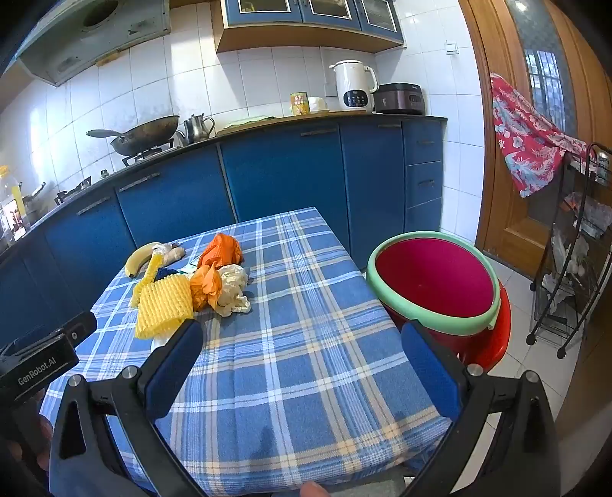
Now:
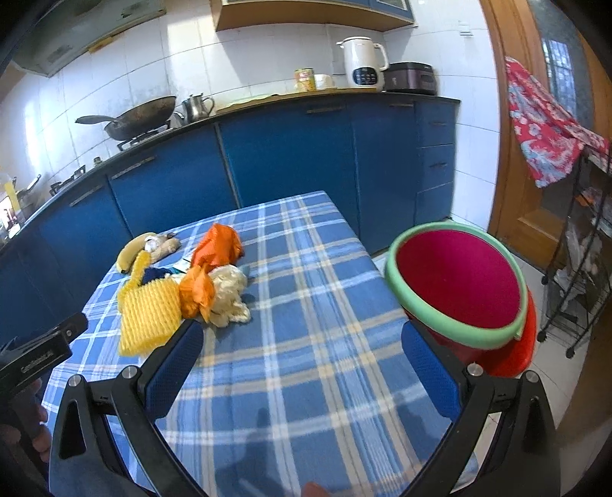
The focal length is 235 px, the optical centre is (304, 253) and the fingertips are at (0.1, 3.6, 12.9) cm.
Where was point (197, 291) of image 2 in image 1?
[207, 283]
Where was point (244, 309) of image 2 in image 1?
[245, 301]
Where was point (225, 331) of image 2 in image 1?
[228, 320]
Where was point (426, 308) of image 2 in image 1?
[401, 301]
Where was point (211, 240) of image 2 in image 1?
[216, 246]
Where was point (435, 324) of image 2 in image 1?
[410, 313]
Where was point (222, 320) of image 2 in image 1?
[226, 311]
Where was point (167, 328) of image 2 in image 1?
[182, 311]
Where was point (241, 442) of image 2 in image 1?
[241, 406]
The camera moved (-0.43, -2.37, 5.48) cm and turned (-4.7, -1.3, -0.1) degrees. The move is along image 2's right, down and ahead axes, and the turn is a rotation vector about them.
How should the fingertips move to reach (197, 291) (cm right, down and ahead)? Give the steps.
In image 1: (207, 283)
Lens distortion: small
With the camera's turn undone = (207, 283) rotated by (4.7, 1.3, 0.1) degrees = (214, 263)
Parallax in y = 263 - 291 = -28 px
Pixels from centre = 263 - 253 = 10 px
Depth = (focal length × move down - pixels from centre × move ahead) / parallax = (235 × (-2.37) - 10 × 5.48) / (-28) = (-556.95 - 54.8) / (-28) = -611.75 / (-28) = 21.8 cm
Right of the camera ≈ -10.8 cm
Down from the camera ≈ 3.8 cm
Offset = (right, down, depth) - fingertips = (-10.8, 3.8, 21.8) - (0.1, 3.6, 12.9) = (-10.9, 0.2, 8.9) cm
If I closed now, would that point be between the fingertips? no
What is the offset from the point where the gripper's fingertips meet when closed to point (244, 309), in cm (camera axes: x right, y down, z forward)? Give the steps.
In image 1: (245, 301)
Lens distortion: small
With the camera's turn undone = (245, 301) rotated by (4.7, 1.3, 0.1) degrees = (251, 281)
Parallax in y = 281 - 309 = -28 px
Pixels from centre = 281 - 253 = 28 px
Depth = (focal length × move down - pixels from centre × move ahead) / parallax = (235 × (-2.37) - 28 × 5.48) / (-28) = (-556.95 - 153.44) / (-28) = -710.39 / (-28) = 25.4 cm
Right of the camera ≈ -6.7 cm
Down from the camera ≈ 6.3 cm
Offset = (right, down, depth) - fingertips = (-6.7, 6.3, 25.4) - (0.1, 3.6, 12.9) = (-6.8, 2.7, 12.5) cm
If I closed now, would that point be between the fingertips? no
